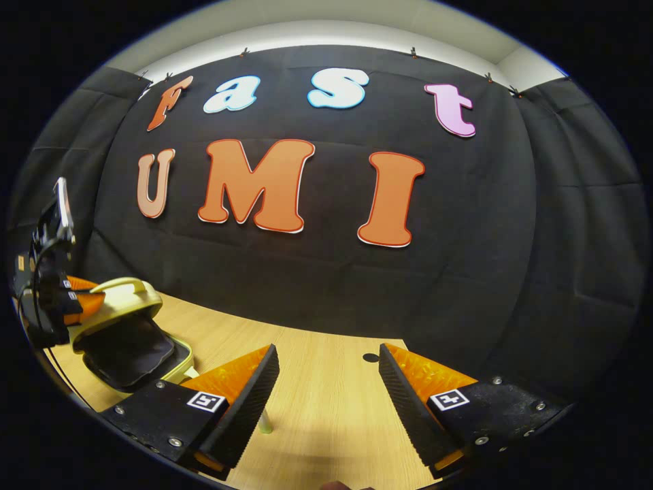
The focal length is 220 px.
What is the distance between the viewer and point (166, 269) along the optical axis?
26.79 inches

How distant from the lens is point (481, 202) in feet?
1.69

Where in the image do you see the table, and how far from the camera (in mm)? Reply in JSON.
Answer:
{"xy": [323, 408], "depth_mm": 362}

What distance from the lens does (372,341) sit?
662mm

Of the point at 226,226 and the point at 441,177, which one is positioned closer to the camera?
the point at 441,177

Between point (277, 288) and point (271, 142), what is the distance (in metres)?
0.48

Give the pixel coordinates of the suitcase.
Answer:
(122, 347)

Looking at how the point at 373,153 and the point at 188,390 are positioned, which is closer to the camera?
the point at 188,390

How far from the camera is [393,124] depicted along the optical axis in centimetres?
49.8

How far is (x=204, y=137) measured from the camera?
0.56 meters

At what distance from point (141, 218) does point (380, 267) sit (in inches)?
34.69

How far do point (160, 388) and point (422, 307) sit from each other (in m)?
0.67

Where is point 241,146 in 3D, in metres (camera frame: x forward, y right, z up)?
(0.552, -0.237, 0.325)

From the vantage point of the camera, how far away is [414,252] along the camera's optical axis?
570mm

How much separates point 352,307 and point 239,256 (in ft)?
1.24

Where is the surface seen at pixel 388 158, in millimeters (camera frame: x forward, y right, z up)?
(519, 156, 251)

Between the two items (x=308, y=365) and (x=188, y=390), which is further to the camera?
(x=308, y=365)

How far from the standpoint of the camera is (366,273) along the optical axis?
23.59 inches

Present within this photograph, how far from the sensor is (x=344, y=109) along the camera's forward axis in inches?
19.88
